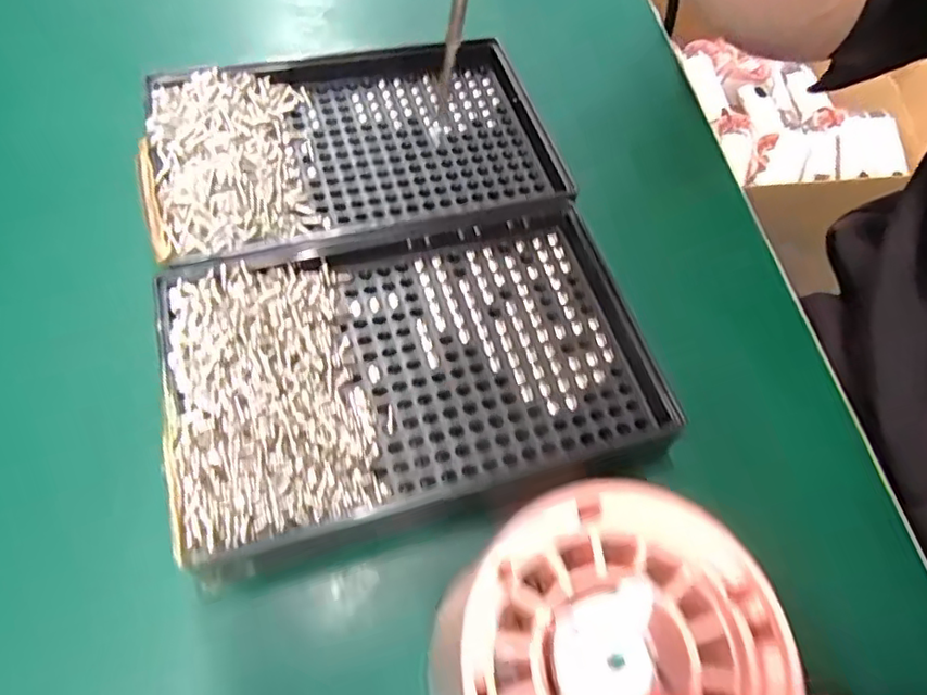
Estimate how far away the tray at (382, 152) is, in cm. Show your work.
Edge pixels: (139, 180), (548, 137)
Physical span ≈ 14.5 cm
Apparent span = √((548 - 139)² + (180 - 137)²) = 411 px
Focal length ≈ 670 px
Distance from the camera = focal length · physical span / apparent span = 670 · 14.5 / 411 = 23.6 cm
